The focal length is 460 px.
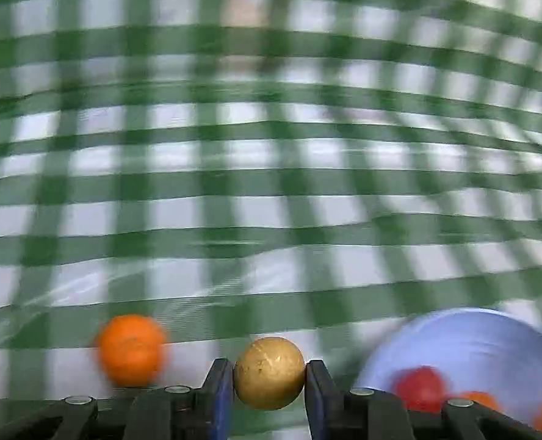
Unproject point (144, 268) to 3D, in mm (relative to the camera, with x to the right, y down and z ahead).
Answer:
(-80, 30, 278)

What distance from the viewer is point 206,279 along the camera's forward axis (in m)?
0.281

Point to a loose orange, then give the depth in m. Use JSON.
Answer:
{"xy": [131, 349], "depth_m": 0.220}

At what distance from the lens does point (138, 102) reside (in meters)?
0.393

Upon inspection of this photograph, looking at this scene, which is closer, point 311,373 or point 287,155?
point 311,373

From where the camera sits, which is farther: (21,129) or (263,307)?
(21,129)

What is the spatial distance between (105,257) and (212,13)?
23.1 centimetres

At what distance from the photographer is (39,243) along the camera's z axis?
0.277 m

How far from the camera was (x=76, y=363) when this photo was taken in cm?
23.0

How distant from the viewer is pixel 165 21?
1.189 feet

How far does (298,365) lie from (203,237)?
177 mm

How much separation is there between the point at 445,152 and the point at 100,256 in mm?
318

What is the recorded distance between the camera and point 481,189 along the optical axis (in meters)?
0.389

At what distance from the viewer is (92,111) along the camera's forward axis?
379mm

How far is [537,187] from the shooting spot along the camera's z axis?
40.8 centimetres

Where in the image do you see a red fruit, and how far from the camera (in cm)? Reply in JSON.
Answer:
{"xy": [419, 388], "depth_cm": 22.9}

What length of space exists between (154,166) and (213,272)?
10.9 cm

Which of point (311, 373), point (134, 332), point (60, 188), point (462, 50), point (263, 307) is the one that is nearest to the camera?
point (311, 373)

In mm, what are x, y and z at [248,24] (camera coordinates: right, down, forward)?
(-20, -177, 383)

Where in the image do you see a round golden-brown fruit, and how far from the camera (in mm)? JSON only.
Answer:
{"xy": [268, 373], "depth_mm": 137}

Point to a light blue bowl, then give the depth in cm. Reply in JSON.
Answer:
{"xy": [497, 342], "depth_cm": 27.0}
